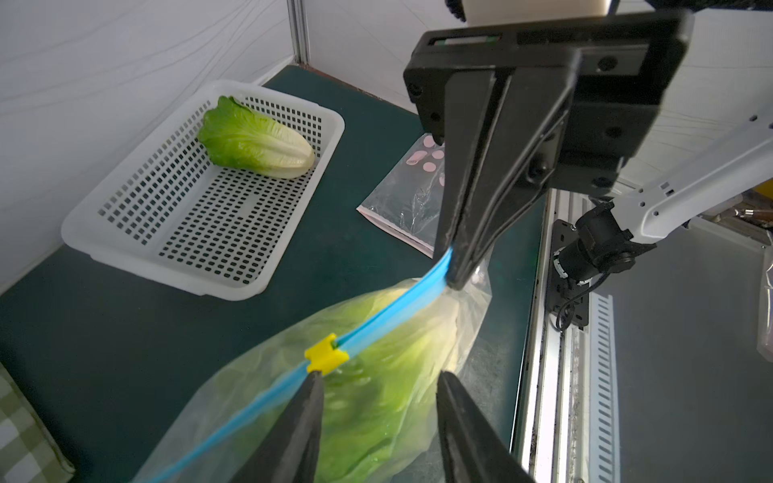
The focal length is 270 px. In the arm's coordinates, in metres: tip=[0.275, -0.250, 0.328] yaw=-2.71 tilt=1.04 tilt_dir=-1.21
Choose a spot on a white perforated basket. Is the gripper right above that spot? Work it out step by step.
White perforated basket: at (200, 284)
Spot straight below the gripper: (355, 410)
Error right in the picture: about -0.188 m
Error up in the picture: about 0.115 m
Picture right, in the arm's axes = (cos(yaw), sin(yaw)) = (cos(-2.71), sin(-2.71)) = (-0.908, -0.418)
Picture up, in the arm's axes = (-sin(yaw), cos(yaw)) = (0.418, -0.908)
Move = error right * picture right + error up * picture up = -0.188 * (-0.908, -0.418) + 0.115 * (0.418, -0.908) = (0.219, -0.026) m
Target = tip + move = (0.275, -0.250) + (0.219, -0.026) = (0.494, -0.276) m
Distance to move = sqrt(0.219^2 + (-0.026)^2) = 0.221 m
Lined up (within 0.02 m)? 0.221 >= 0.02, so no
